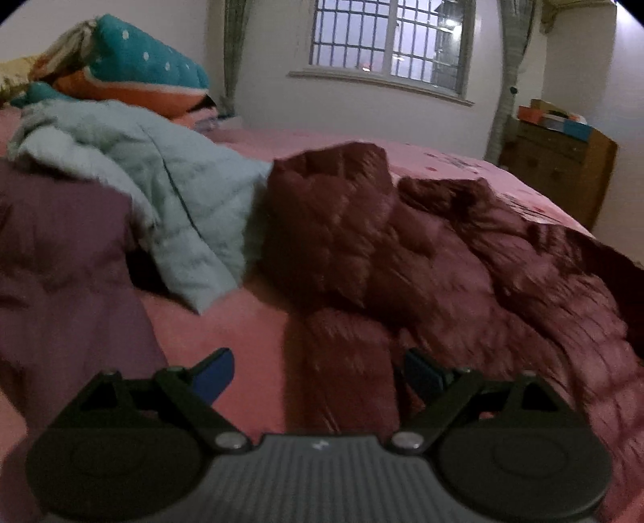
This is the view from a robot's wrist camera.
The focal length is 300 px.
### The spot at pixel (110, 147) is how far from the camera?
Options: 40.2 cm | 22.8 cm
22.8 cm

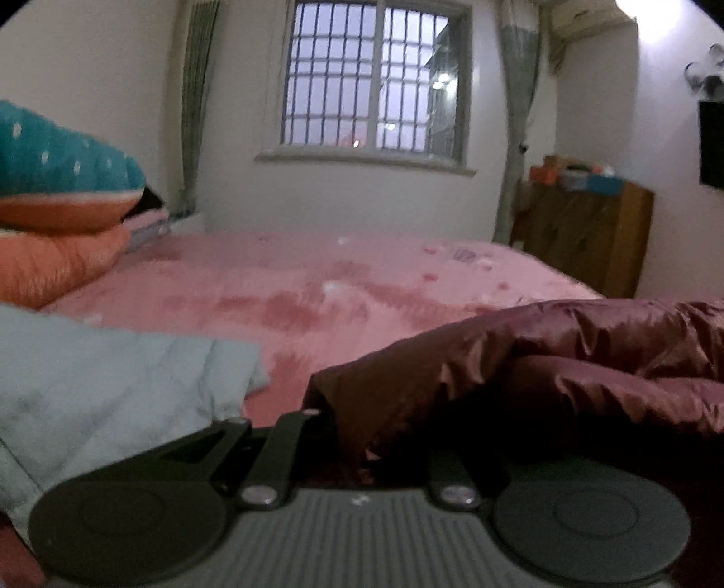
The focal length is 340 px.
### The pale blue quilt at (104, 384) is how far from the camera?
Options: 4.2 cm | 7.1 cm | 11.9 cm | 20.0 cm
20.0 cm

